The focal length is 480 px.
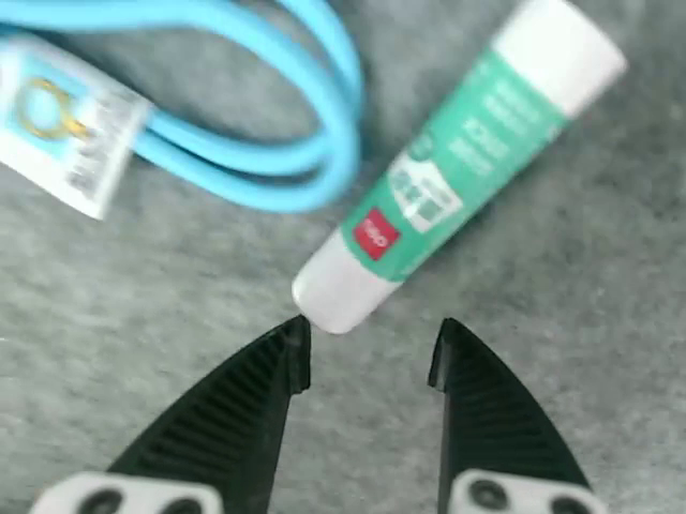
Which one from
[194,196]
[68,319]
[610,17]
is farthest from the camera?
[68,319]

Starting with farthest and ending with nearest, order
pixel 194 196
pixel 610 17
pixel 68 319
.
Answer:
1. pixel 68 319
2. pixel 194 196
3. pixel 610 17

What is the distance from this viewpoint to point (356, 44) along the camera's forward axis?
102 mm

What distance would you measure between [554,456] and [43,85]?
4.85 inches

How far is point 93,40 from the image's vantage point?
105 mm

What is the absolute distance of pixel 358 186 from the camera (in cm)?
11.7

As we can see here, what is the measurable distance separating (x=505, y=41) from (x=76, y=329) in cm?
13.8

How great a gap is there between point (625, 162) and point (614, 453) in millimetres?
102

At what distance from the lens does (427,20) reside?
99 millimetres

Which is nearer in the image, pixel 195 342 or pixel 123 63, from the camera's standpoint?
pixel 123 63

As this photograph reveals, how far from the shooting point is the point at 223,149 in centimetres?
11.0

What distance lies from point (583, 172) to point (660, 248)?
0.031 m

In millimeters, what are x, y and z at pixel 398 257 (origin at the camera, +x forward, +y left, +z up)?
(106, -10, 0)

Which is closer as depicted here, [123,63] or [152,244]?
[123,63]

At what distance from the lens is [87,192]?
108 mm

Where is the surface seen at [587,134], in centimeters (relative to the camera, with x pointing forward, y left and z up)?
(10.8, -5.2, 2.8)

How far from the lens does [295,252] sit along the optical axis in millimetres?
128

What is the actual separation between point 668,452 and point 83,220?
192mm

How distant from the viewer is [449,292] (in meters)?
0.132

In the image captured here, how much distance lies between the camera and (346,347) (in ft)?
0.471

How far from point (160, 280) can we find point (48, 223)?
0.103ft

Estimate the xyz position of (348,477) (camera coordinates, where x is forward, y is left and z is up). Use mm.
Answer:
(172, 2, -78)

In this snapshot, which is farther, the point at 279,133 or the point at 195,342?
the point at 195,342
